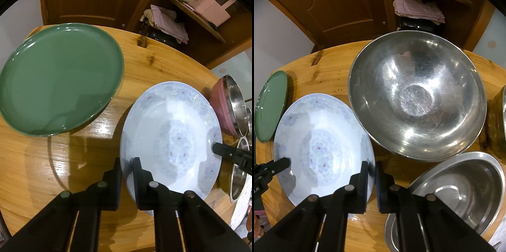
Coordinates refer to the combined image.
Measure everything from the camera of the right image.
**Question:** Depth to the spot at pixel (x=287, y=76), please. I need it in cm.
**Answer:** 20.0 cm

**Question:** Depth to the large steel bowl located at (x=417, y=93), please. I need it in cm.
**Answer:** 11.4 cm

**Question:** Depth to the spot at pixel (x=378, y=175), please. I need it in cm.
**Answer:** 9.4 cm

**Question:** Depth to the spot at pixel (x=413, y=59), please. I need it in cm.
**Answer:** 9.9 cm

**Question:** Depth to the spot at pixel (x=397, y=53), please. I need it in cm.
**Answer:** 9.6 cm

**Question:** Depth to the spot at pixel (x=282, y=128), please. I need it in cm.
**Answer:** 14.8 cm

